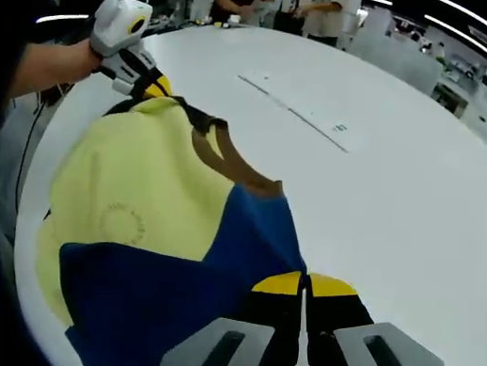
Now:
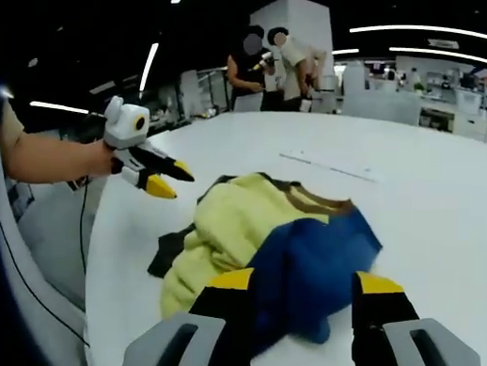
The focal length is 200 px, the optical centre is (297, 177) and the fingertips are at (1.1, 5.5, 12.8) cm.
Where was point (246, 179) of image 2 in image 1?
[154, 104]
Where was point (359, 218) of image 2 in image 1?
[282, 212]
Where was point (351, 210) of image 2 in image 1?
[275, 197]
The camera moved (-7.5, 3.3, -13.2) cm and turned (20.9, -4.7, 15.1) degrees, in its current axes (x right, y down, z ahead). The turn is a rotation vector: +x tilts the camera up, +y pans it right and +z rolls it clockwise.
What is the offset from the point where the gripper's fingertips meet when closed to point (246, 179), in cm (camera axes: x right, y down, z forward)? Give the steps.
Match in image 1: (154, 104)
Lens distortion: too large to triangulate
Depth ≈ 33.7 cm
Right of the camera ≈ -8.8 cm
Down from the camera ≈ 0.2 cm
From the fingertips = (right, down, depth) − fingertips = (-8.8, 0.2, 33.7) − (1.1, 5.5, 12.8) = (-9.9, -5.3, 20.9) cm
Would closing now pinch that exact spot? no
